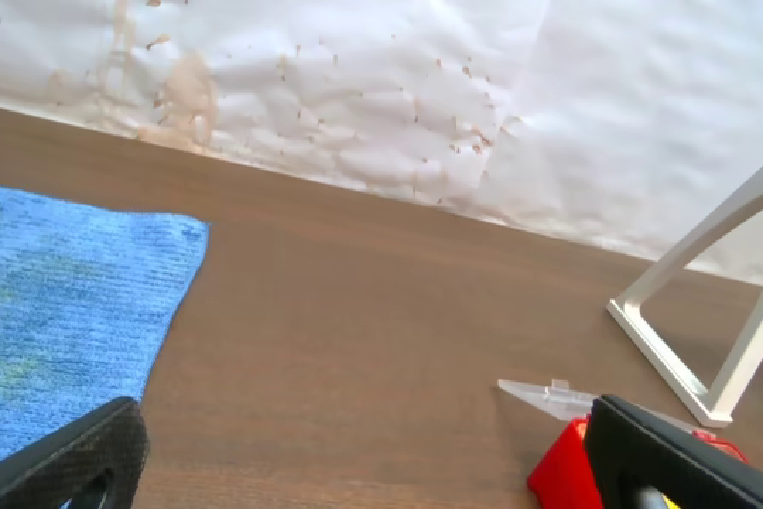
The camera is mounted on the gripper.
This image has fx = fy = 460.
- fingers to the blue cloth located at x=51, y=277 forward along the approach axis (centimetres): 19.9
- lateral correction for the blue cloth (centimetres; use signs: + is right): -23.2
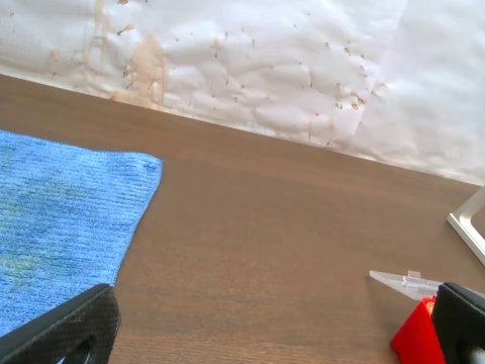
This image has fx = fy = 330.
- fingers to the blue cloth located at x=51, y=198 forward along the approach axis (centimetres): 19.9
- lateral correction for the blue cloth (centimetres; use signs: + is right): -23.1
